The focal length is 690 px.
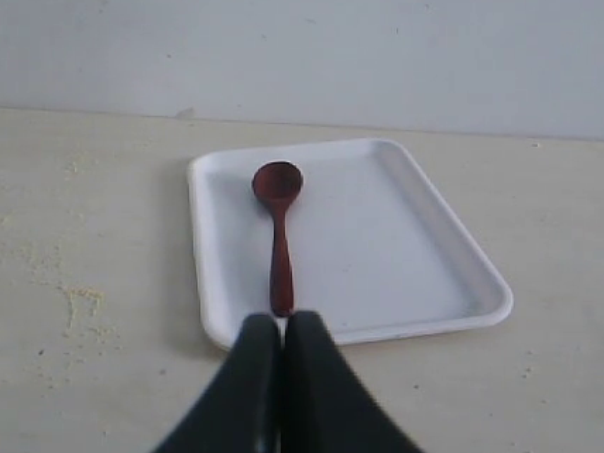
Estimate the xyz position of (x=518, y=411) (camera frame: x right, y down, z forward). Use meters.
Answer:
(0.116, 0.099, 0.387)

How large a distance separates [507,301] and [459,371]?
6.5cm

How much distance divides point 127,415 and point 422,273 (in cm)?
21.8

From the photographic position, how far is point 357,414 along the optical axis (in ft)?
0.28

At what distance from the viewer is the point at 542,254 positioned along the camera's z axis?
50.9 centimetres

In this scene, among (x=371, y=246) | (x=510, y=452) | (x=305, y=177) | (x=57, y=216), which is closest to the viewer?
(x=510, y=452)

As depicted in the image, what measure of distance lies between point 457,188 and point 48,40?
425 mm

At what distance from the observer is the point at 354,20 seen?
0.63m

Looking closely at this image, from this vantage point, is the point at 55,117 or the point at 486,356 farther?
the point at 55,117

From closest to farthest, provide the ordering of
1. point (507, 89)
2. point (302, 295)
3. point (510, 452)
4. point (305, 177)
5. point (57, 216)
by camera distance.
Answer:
point (510, 452), point (302, 295), point (57, 216), point (305, 177), point (507, 89)

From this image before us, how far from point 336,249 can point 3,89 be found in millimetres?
432

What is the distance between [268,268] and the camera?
0.49 meters

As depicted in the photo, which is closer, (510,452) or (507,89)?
(510,452)

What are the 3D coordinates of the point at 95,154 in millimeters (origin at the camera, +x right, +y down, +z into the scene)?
(-193, -67, 643)

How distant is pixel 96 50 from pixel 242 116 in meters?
0.16

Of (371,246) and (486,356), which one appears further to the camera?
(371,246)

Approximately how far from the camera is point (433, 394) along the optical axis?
396 millimetres

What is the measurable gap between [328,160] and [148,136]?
0.18 meters

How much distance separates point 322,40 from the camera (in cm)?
64.5

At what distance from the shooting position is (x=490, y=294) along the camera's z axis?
1.513 ft

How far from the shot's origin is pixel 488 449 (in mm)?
366

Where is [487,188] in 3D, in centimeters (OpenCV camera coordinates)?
(15.6, -3.2, 59.0)

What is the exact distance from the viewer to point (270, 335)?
0.351ft
